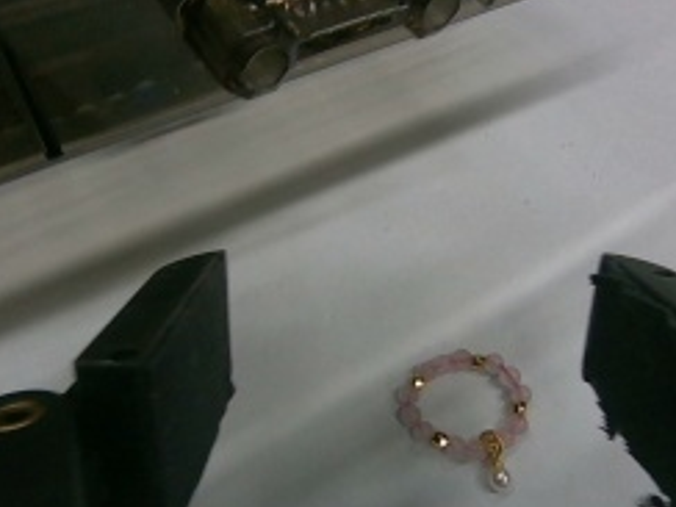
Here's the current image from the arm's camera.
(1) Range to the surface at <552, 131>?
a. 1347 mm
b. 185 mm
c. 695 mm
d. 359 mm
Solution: b.
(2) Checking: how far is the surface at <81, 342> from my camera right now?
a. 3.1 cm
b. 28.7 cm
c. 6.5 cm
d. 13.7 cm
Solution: d.
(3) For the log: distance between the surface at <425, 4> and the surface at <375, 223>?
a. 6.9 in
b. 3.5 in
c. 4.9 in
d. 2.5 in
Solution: b.
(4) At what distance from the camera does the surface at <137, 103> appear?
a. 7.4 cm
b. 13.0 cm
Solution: a.
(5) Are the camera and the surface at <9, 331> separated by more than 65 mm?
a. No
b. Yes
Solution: b.
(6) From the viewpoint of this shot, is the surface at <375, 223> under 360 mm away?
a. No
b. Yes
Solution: b.
